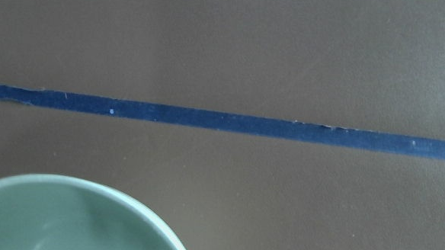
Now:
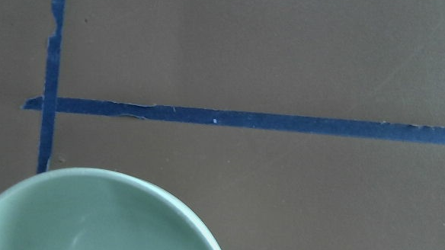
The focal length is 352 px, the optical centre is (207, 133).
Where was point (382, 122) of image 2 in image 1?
[294, 121]
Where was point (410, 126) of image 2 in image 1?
[322, 126]
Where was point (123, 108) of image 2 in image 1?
[7, 91]
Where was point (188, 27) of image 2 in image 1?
[87, 3]
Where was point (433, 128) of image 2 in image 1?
[346, 130]
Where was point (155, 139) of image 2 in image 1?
[42, 129]
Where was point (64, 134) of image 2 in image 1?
out of view
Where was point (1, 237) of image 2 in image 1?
out of view
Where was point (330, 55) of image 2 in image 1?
[242, 44]
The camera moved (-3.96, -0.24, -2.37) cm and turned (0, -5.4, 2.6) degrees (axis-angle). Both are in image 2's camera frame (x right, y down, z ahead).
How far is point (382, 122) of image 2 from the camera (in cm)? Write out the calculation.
Match in image 1: (294, 121)
Lens distortion: small
With the camera's turn undone = (294, 121) rotated by (0, 5.4, -2.6) degrees = (329, 116)
Parallax in x = 329 - 382 = -53 px
Pixels from centre = 329 - 207 = 122 px
Depth = (focal length * move right - pixels from centre * move ahead) / parallax = (352 * (-3.96) - 122 * (-2.37)) / (-53) = (-1393.92 - (-289.14)) / (-53) = -1104.78 / (-53) = 20.8 cm
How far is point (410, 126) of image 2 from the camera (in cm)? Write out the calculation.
Match in image 1: (322, 126)
Lens distortion: small
With the camera's turn undone = (322, 126) rotated by (0, 5.4, -2.6) degrees = (360, 120)
Parallax in x = 360 - 410 = -50 px
Pixels from centre = 360 - 207 = 153 px
Depth = (focal length * move right - pixels from centre * move ahead) / parallax = (352 * (-3.96) - 153 * (-2.37)) / (-50) = (-1393.92 - (-362.61)) / (-50) = -1031.31 / (-50) = 20.6 cm
